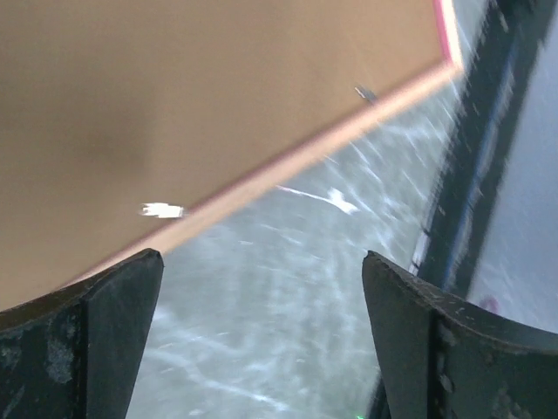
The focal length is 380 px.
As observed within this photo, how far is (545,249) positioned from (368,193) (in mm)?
381

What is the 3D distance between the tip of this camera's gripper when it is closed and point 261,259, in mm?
162

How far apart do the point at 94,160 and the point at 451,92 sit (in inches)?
13.75

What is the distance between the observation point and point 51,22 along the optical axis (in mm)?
201

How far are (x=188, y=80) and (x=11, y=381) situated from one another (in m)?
0.212

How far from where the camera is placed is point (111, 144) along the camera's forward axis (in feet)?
0.744

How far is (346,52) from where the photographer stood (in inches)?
11.99

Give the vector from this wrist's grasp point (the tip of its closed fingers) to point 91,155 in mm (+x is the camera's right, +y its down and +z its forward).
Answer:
(-104, -50, 74)

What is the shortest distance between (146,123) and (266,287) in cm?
16.2

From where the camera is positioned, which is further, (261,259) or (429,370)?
(261,259)

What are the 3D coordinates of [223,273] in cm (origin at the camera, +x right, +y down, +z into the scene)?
(-4.3, 5.0, 29.4)

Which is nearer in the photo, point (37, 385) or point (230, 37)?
point (37, 385)

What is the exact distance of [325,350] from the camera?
36.5cm

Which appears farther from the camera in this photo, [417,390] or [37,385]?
[417,390]

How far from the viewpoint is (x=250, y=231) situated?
0.982 feet

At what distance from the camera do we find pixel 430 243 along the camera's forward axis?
418 mm

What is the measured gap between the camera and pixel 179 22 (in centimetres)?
23.4

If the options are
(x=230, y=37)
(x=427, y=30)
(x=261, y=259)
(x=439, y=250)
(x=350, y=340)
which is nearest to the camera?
(x=230, y=37)

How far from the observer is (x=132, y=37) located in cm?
22.2

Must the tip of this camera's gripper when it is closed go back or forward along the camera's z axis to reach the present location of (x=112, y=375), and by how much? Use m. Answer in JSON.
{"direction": "back", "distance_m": 0.045}

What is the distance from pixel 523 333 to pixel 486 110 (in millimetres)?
421

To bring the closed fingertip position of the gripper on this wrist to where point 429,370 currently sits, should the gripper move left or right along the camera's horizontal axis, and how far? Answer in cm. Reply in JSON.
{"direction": "right", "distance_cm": 4.2}

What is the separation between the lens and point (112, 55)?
0.219 meters

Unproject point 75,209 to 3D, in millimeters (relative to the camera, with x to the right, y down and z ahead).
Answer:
(-122, 0, 224)

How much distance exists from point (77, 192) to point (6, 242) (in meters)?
0.046

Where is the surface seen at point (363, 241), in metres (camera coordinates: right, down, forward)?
(0.081, 0.031, 0.365)

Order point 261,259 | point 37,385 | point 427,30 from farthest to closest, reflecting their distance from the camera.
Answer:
1. point 427,30
2. point 261,259
3. point 37,385
